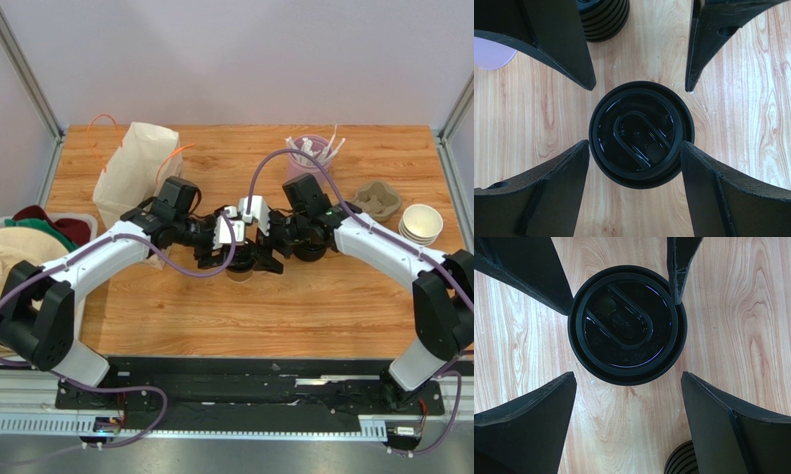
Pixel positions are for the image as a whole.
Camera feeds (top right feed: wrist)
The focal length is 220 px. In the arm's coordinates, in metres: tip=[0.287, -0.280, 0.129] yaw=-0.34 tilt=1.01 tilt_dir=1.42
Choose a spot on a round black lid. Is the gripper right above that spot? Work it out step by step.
Round black lid: at (641, 134)
Where the gripper would land: (638, 147)
Error right in the image ≈ 0.002 m
Error up in the image ≈ 0.009 m
Image right, in the arm's axes = (cos(yaw), sin(yaw)) = (cos(-0.34), sin(-0.34)) = (0.943, -0.333)
Image up, in the arm's axes = (-sin(yaw), cos(yaw)) = (0.333, 0.943)
Move = error right × image right + error up × image up = 0.002 × (0.943, -0.333) + 0.009 × (0.333, 0.943) = (0.005, 0.008) m
Target = tip + move = (0.287, -0.280) + (0.005, 0.008) = (0.292, -0.272) m
Distance to move = √(0.005² + 0.008²) = 0.009 m
Lined up (within 0.02 m)? 0.009 < 0.02, so yes
